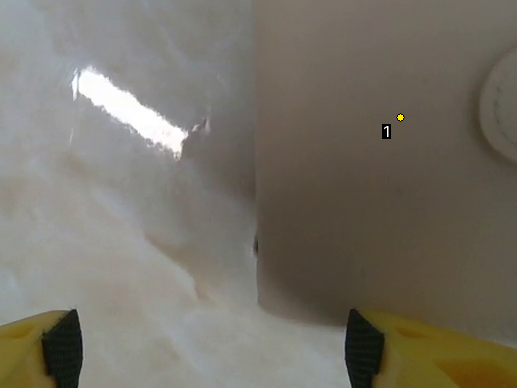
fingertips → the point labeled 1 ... 6.0 centimetres
